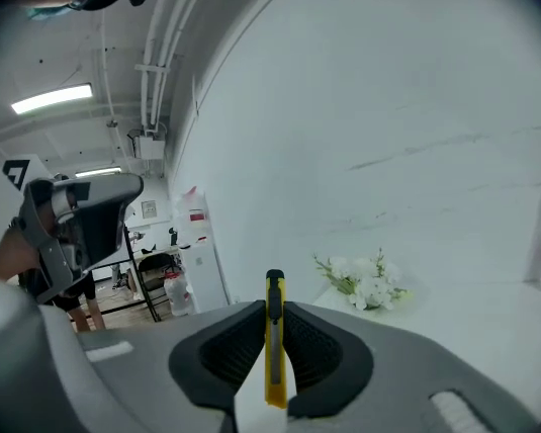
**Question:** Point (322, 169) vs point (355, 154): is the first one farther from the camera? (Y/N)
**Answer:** Y

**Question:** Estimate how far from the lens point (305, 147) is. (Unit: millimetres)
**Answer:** approximately 467 millimeters

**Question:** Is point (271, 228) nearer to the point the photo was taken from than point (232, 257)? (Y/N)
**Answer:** Y

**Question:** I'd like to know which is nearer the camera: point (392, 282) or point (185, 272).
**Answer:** point (392, 282)

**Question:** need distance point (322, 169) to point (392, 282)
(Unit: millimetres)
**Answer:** approximately 347 millimeters

